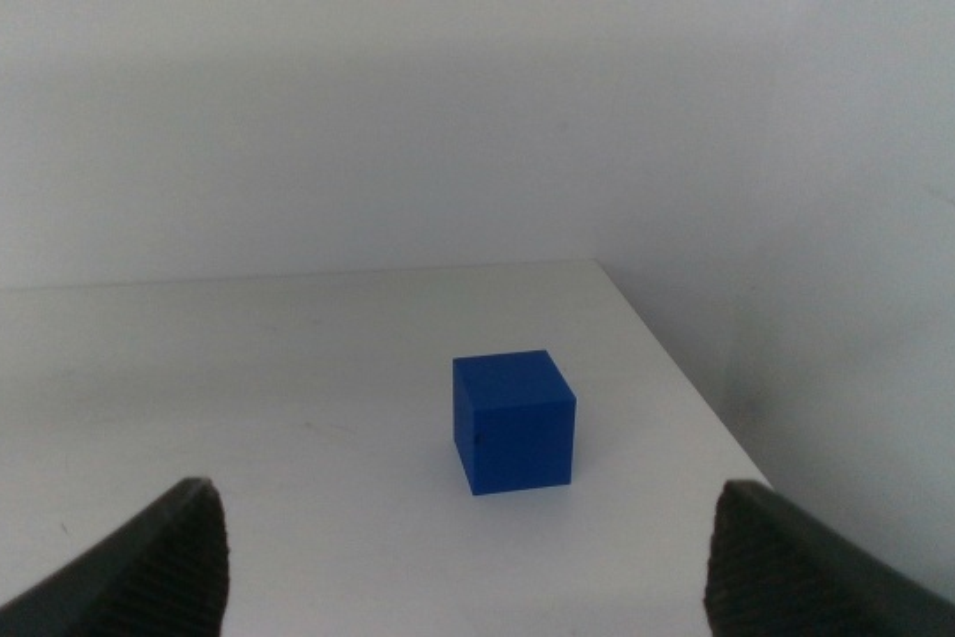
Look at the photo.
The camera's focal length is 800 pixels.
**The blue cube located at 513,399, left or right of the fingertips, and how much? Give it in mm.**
right 32

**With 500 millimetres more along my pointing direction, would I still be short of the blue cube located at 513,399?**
no

